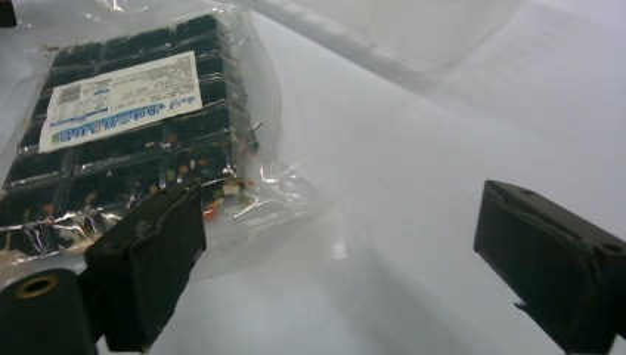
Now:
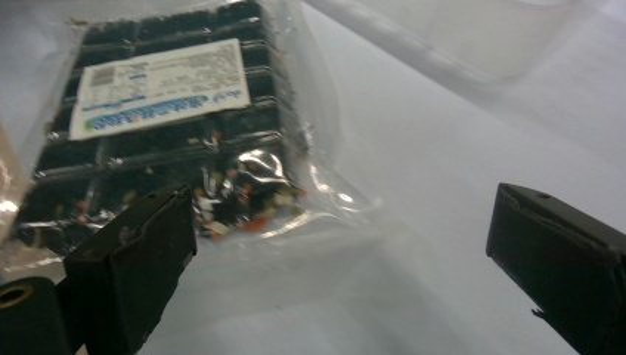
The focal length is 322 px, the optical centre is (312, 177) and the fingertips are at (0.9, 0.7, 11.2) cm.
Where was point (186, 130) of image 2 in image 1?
[144, 136]
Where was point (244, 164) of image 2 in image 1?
[195, 161]
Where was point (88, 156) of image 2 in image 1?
[55, 165]
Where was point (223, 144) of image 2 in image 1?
[177, 145]
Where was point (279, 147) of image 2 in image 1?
[228, 143]
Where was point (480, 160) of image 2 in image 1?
[418, 142]
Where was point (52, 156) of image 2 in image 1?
[22, 168]
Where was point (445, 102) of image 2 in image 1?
[386, 93]
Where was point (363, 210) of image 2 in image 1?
[306, 194]
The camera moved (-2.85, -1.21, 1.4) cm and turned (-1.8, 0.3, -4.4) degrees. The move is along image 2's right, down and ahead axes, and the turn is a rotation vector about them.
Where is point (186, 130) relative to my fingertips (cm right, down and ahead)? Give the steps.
Same point in image 1: (144, 136)
Lens distortion: small
Without the rotation = (144, 136) rotated by (1.8, -0.3, 4.4) degrees = (145, 113)
Shift in x = 145 - 186 = -41 px
Pixels from centre = 145 - 312 = -167 px
Depth = (focal length * move right - pixels from centre * move ahead) / shift = (322 * (-2.85) - (-167) * 1.4) / (-41) = (-917.7 - (-233.8)) / (-41) = -683.9 / (-41) = 16.7 cm
Right of the camera = (x - centre x) * depth / focal length = (186 - 312) * 16.7 / 322 = -6.5 cm
Down from the camera = (y - centre y) * depth / focal length = (130 - 177) * 16.7 / 322 = -2.4 cm
From the fingertips = (right, down, depth) - fingertips = (-6.5, -2.4, 16.7) - (0.9, 0.7, 11.2) = (-7.4, -3.1, 5.5) cm
Would closing now pinch that exact spot? no
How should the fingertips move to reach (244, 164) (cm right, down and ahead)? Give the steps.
Same point in image 1: (195, 161)
Lens distortion: small
Without the rotation = (195, 161) rotated by (1.8, -0.3, 4.4) degrees = (195, 142)
Shift in x = 195 - 244 = -49 px
Pixels from centre = 195 - 312 = -117 px
Depth = (focal length * move right - pixels from centre * move ahead) / shift = (322 * (-2.85) - (-117) * 1.4) / (-49) = (-917.7 - (-163.8)) / (-49) = -753.9 / (-49) = 15.4 cm
Right of the camera = (x - centre x) * depth / focal length = (244 - 312) * 15.4 / 322 = -3.3 cm
Down from the camera = (y - centre y) * depth / focal length = (164 - 177) * 15.4 / 322 = -0.6 cm
From the fingertips = (right, down, depth) - fingertips = (-3.3, -0.6, 15.4) - (0.9, 0.7, 11.2) = (-4.2, -1.3, 4.2) cm
Would closing now pinch that exact spot? no
